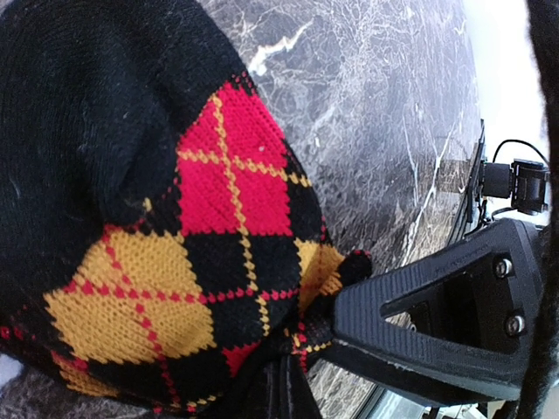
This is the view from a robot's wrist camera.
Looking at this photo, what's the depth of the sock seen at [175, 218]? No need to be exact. 6 centimeters
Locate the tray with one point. I can't spot any tray.
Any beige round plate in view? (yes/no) no
